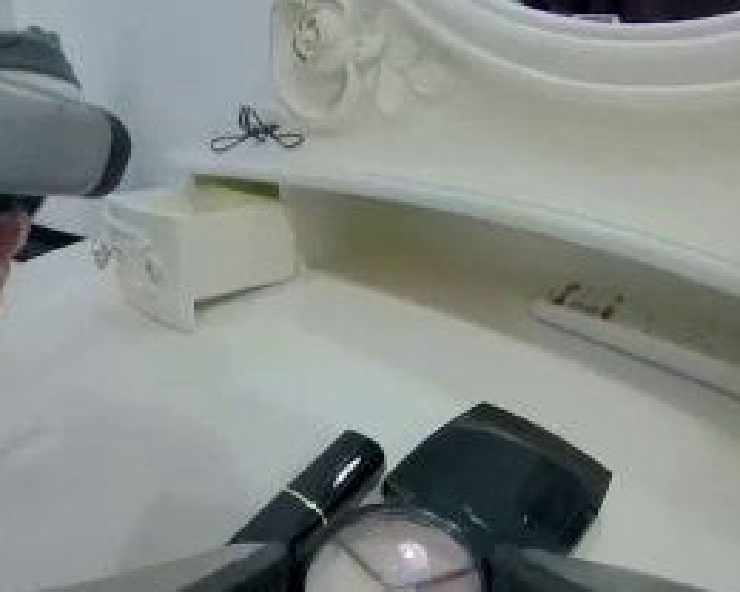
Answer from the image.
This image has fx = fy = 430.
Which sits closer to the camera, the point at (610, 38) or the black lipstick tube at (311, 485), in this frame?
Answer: The black lipstick tube at (311, 485).
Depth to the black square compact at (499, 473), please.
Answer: Around 14.3 cm.
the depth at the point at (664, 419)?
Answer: Around 18.8 cm.
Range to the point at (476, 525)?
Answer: Around 12.7 cm.
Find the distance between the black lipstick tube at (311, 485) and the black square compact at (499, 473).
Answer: Around 6.8 cm.
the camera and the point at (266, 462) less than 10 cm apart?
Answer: Nope.
